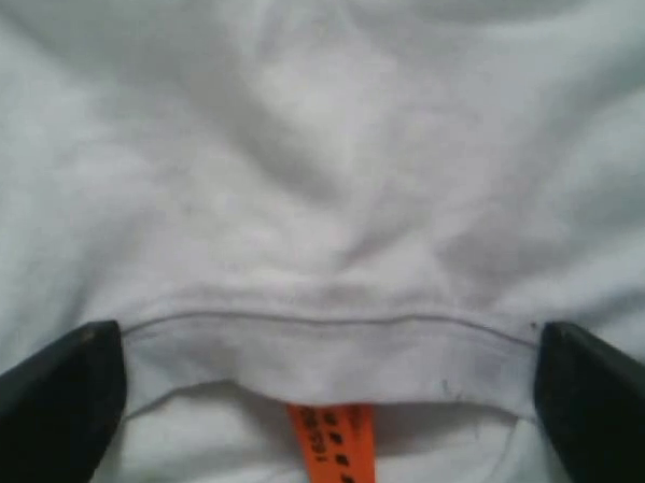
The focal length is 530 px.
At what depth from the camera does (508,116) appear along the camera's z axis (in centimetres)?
11.0

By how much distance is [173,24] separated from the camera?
0.11 m

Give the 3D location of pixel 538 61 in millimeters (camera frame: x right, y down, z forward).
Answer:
(45, -37, 108)

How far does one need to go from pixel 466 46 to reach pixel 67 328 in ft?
0.34

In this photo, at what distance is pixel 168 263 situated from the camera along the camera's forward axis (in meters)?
0.11

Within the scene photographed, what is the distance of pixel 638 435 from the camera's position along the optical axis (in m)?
0.09

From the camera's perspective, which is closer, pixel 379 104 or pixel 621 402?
pixel 621 402

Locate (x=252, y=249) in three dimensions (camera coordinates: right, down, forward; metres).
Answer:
(-0.015, 0.002, 0.114)

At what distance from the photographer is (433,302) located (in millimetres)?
115

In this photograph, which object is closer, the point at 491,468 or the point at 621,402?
the point at 621,402

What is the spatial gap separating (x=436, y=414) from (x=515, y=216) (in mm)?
49

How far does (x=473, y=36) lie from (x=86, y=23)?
3.10 inches

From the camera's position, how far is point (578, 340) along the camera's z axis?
10.6cm

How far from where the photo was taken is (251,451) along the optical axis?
124 mm

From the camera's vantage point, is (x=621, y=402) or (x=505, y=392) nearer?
(x=621, y=402)

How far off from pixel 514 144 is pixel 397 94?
27mm

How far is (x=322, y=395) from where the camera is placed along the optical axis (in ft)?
0.37

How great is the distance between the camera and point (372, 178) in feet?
0.36

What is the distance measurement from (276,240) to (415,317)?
3.4 cm

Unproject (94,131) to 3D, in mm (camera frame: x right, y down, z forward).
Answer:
(-48, -23, 111)

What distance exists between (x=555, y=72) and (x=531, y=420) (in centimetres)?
7.7
